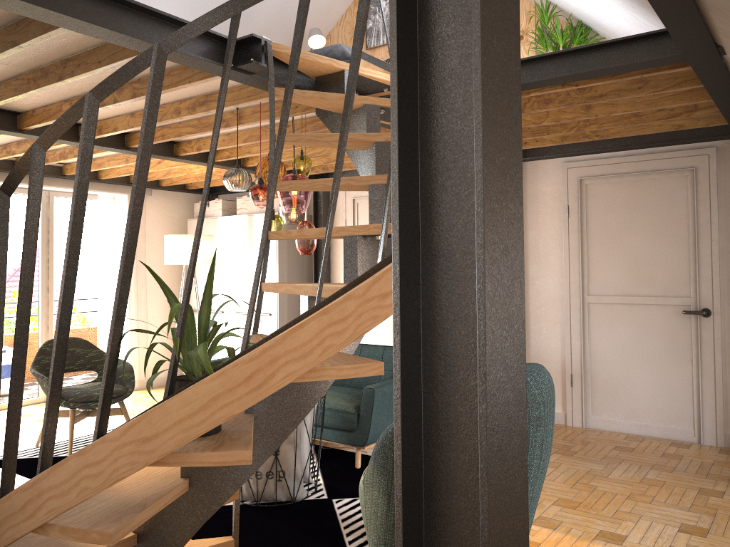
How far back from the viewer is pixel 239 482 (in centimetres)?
224

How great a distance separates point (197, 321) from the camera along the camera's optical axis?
24.8 feet

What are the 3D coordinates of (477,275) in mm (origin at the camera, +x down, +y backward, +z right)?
(37, -793, 141)

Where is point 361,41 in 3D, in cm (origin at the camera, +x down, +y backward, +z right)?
(-65, -199, -1)

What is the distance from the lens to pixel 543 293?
5680 millimetres

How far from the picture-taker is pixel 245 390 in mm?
1775

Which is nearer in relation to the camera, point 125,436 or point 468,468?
point 468,468

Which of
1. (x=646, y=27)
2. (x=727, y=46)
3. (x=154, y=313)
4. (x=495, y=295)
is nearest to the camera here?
(x=495, y=295)

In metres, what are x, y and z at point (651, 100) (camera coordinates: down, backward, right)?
(-0.92, -3.97, 1.80)

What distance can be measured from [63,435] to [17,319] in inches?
153

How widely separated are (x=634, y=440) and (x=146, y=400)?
478cm

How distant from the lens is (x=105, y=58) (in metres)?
3.03

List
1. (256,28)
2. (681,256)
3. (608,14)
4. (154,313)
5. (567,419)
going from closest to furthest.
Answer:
(608,14), (681,256), (567,419), (256,28), (154,313)

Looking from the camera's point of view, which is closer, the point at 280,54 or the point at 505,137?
the point at 505,137

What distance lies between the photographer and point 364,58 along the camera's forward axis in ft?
12.6

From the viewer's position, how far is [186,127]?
4648 mm

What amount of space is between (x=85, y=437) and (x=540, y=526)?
12.4 ft

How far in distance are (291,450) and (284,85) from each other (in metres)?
2.09

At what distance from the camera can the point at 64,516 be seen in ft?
6.27

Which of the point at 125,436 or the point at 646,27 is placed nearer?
the point at 125,436

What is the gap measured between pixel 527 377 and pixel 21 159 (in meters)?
2.03

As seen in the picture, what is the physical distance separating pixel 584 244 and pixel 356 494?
2943mm

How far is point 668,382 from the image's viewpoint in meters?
5.06
